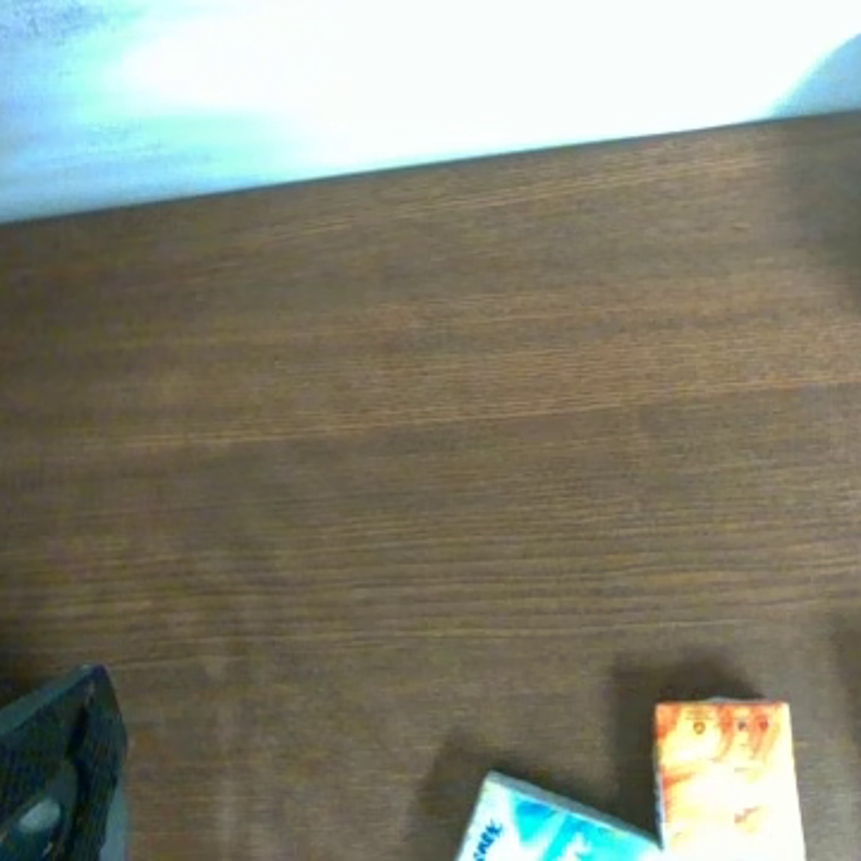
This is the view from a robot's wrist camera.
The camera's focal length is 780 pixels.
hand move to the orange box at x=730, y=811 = Right: 0.087 m, down: 0.192 m, forward: 0.133 m.
